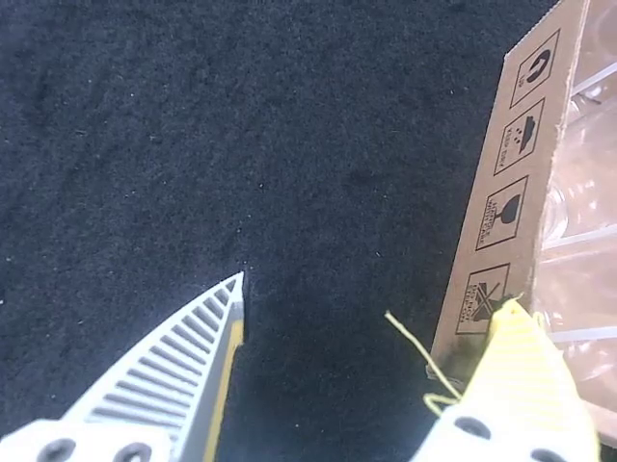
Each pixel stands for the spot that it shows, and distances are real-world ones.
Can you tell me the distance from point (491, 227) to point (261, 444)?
4.32 inches

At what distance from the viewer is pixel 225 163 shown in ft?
0.56

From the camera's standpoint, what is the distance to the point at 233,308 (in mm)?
119

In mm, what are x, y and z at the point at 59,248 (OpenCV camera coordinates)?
(-82, 8, 152)

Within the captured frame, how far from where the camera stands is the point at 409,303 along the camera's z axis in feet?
0.55

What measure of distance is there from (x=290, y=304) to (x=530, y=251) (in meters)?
0.08

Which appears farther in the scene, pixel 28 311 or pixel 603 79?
pixel 603 79

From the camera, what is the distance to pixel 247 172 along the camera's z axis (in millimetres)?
170

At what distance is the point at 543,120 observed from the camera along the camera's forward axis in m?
0.15

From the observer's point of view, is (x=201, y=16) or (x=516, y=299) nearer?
(x=516, y=299)

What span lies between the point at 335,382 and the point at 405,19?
160mm

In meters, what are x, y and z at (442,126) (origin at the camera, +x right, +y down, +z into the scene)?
(0.063, -0.043, 0.190)

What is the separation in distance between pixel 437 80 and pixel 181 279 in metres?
0.14

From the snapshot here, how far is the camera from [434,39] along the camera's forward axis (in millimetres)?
200

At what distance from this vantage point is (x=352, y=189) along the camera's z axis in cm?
17.5

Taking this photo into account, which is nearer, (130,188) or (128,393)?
(128,393)

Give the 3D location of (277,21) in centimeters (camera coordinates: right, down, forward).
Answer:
(-0.9, -8.8, 18.9)

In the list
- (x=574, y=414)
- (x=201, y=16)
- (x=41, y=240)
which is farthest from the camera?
(x=201, y=16)

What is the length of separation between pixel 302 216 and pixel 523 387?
0.10m

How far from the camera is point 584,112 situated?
0.661 feet

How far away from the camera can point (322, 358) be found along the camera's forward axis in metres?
0.16

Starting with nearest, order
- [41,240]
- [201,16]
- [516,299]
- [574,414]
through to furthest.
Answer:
1. [574,414]
2. [516,299]
3. [41,240]
4. [201,16]

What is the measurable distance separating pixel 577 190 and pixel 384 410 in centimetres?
12.7
